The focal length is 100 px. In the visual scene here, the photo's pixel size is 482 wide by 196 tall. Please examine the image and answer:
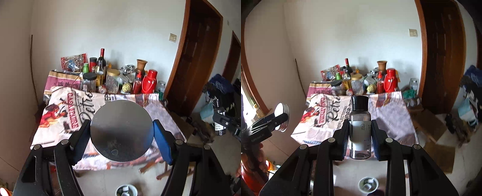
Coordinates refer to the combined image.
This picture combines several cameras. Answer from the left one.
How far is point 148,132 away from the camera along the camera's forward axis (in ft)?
0.324

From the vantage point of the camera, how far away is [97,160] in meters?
0.369

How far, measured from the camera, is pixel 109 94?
714mm

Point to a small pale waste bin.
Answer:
[126, 195]

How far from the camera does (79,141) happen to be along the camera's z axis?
0.260ft

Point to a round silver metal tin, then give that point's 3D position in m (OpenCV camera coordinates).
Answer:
[121, 131], at (0.001, 0.032, 0.096)

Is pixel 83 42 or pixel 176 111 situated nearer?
pixel 83 42

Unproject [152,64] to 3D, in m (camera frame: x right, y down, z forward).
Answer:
(0.334, -0.348, 0.995)

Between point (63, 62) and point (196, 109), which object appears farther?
point (196, 109)

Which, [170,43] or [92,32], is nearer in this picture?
[92,32]

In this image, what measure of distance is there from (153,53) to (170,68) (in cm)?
29.2

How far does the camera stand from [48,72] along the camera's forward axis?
0.834 metres

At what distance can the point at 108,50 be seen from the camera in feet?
2.802

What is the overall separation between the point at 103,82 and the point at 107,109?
67.5 cm

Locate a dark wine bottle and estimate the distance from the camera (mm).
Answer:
(103, 60), 734 mm

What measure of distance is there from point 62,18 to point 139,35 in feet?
2.362

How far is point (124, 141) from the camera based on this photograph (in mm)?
92

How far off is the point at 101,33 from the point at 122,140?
896 mm

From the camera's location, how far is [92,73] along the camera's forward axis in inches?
25.26

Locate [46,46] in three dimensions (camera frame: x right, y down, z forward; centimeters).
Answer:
(-69.0, -46.6, 69.5)
